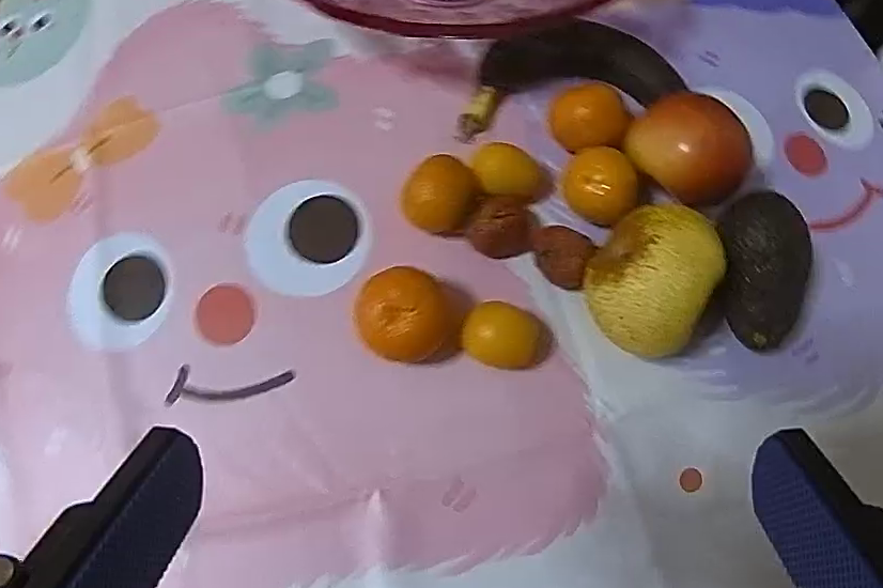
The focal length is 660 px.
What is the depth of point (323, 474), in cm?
30.1
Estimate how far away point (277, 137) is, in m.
0.376
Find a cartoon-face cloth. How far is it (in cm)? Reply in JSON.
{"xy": [43, 183], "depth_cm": 35.4}
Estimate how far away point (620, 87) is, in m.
0.397
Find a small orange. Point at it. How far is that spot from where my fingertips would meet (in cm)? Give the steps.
Where the fingertips would meet: at (469, 421), depth ≈ 13.1 cm
Small orange: at (405, 318), depth ≈ 29.9 cm
Ahead = object depth - fingertip depth = 29.9 - 13.1 = 16.8 cm
Right of the fingertips ≈ -2.9 cm
Down from the fingertips ≈ -0.4 cm
Straight-line distance = sqrt(ahead^2 + right^2 + down^2) = sqrt(16.8^2 + (-2.9)^2 + (-0.4)^2) = 17.1 cm
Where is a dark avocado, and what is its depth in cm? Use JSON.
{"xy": [768, 241], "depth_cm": 31.1}
